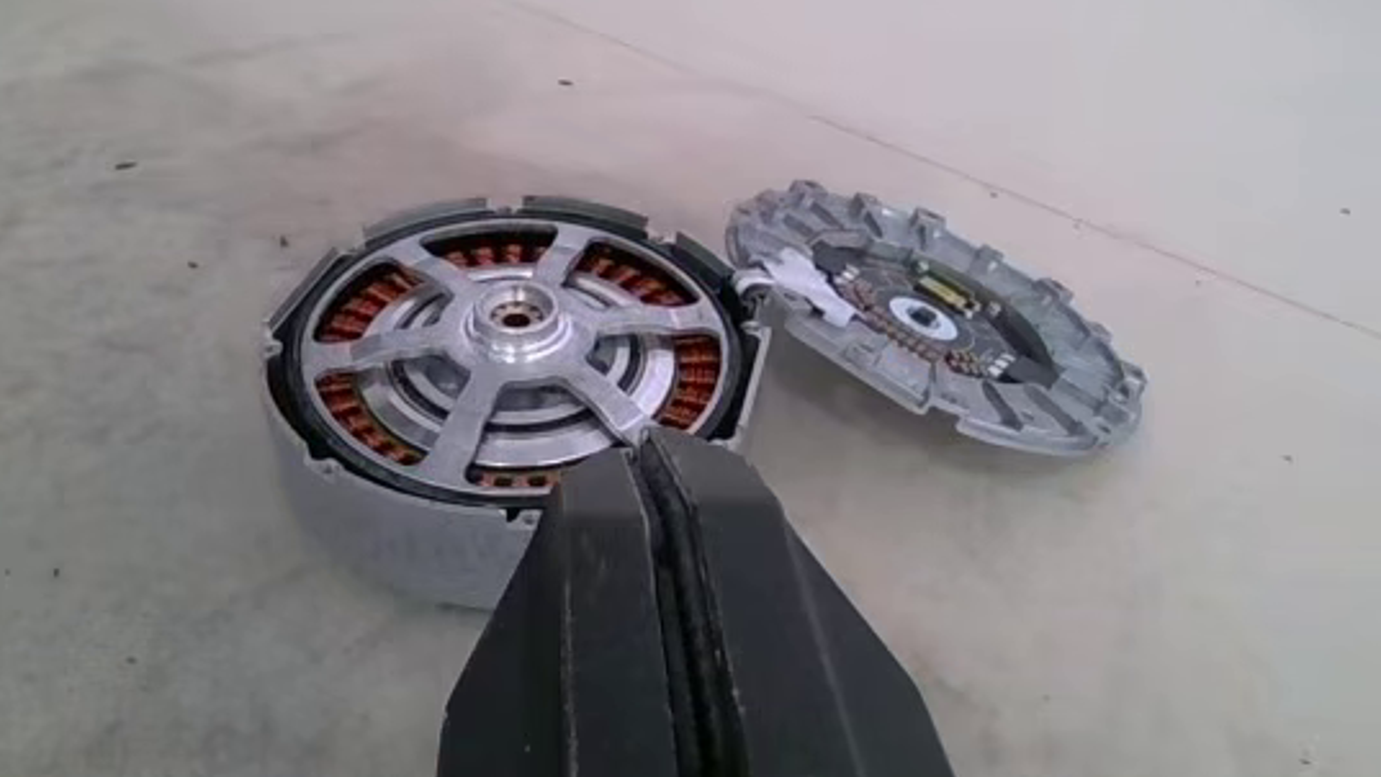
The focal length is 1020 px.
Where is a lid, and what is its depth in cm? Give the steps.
Position in the image: (903, 302)
Edges: (739, 208), (1133, 431)
Span in pixels = √((1133 - 739)² + (431 - 208)²) = 453 px
True span ≈ 9.3 cm
Distance from the camera = focal length × true span / span in pixels = 1020 × 9.3 / 453 = 20.9 cm
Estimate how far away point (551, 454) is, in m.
0.169
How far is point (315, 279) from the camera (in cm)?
19.7
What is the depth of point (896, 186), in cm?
26.7
